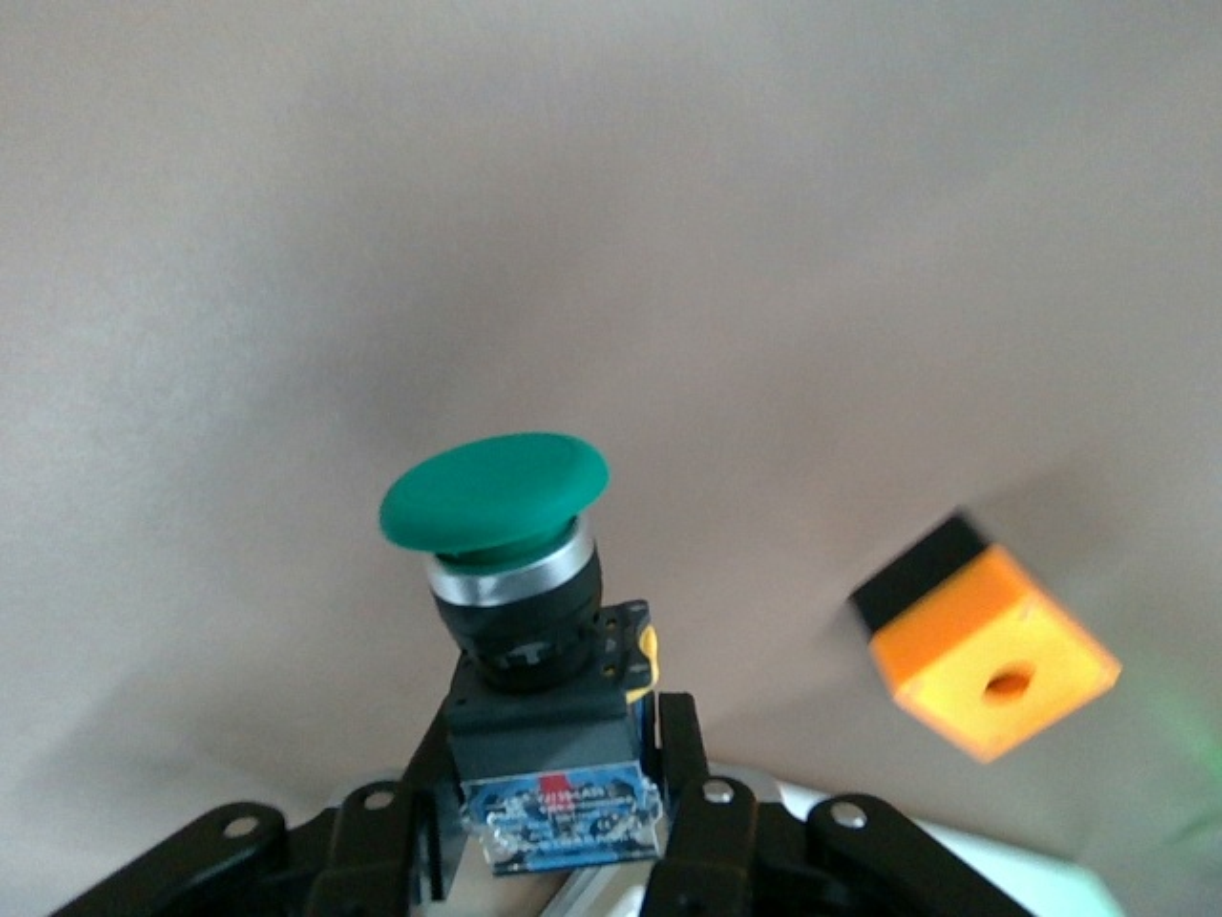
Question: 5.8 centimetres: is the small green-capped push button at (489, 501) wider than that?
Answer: No

